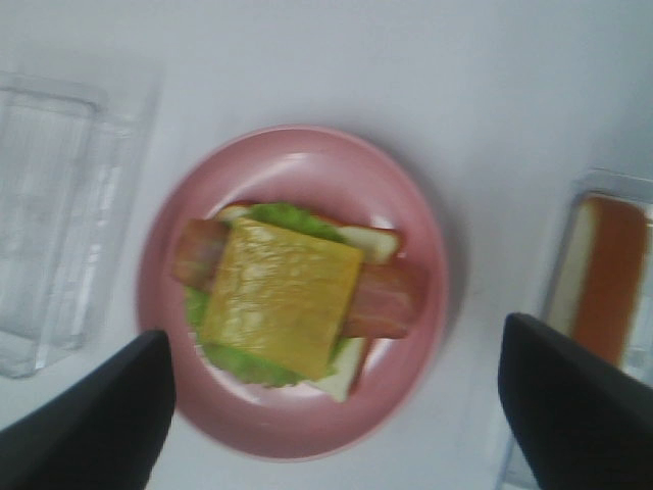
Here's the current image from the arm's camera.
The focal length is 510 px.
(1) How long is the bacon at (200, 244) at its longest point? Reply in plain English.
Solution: About 44 millimetres, I think.
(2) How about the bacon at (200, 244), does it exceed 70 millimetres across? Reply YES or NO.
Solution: NO
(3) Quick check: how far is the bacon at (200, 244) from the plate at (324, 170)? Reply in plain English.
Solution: Roughly 96 millimetres.
